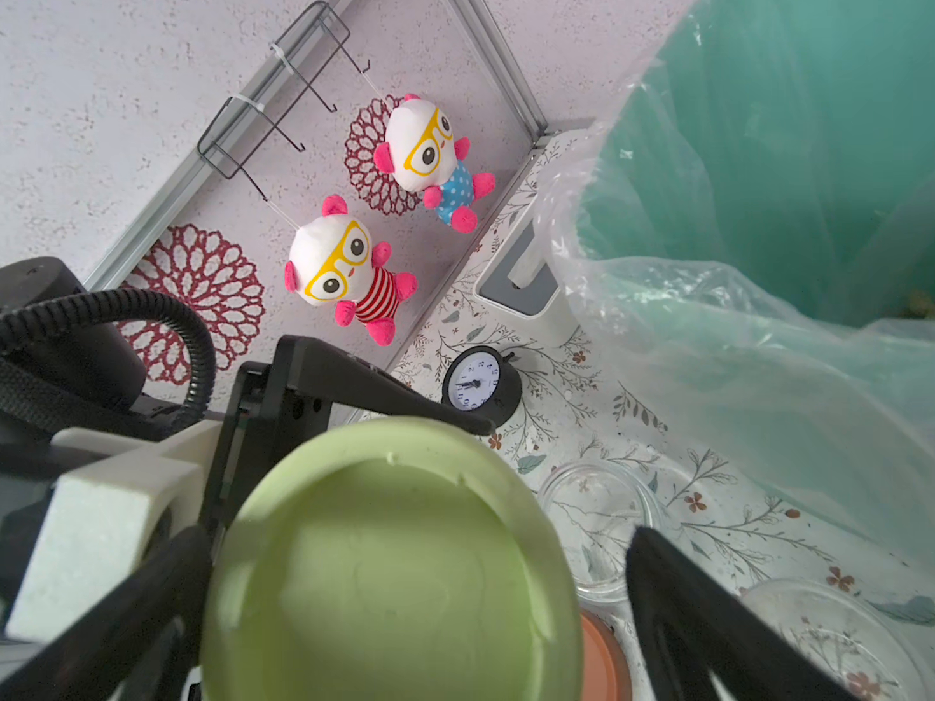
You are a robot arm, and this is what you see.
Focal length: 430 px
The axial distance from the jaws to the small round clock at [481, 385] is 34 cm.
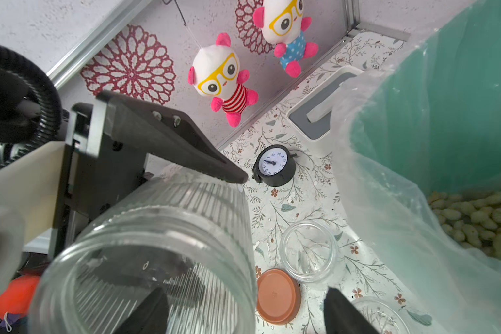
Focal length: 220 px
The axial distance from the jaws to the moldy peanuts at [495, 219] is 15 cm.
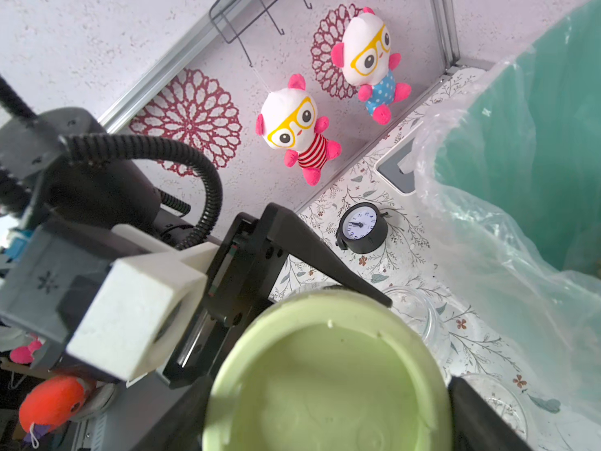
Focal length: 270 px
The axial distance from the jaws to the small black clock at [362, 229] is 40 cm.
